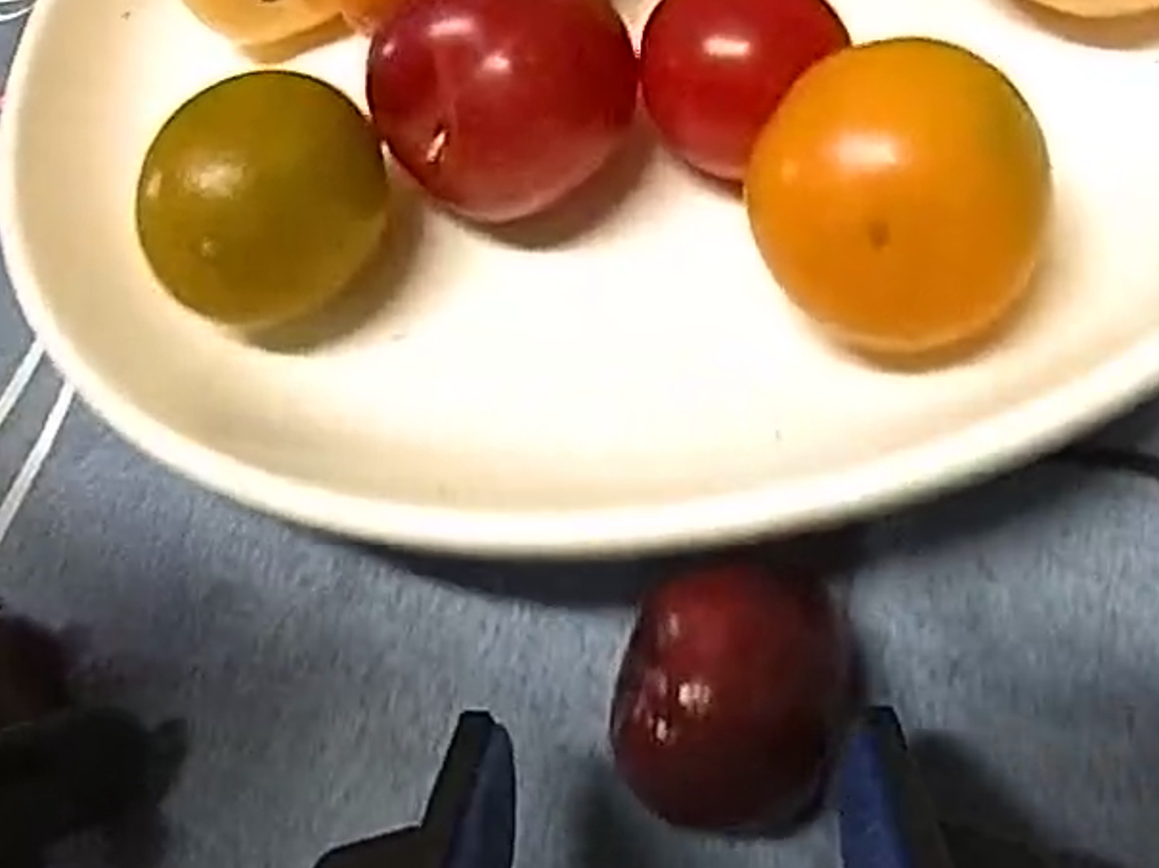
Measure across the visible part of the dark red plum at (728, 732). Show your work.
Actual size ≈ 3.0 cm
Edges: (707, 832), (764, 566)
Size in pixels = sqrt((764 - 707)^2 + (832 - 566)^2) = 272 px
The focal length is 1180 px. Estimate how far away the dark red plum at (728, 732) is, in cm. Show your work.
Depth = focal length * actual size / size in pixels = 1180 * 3.0 / 272 = 13.0 cm
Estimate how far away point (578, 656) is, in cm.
15.2
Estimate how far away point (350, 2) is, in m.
0.177
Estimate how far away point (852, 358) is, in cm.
15.5
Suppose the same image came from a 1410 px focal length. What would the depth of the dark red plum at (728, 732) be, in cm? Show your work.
Depth = focal length * actual size / size in pixels = 1410 * 3.0 / 272 = 15.6 cm
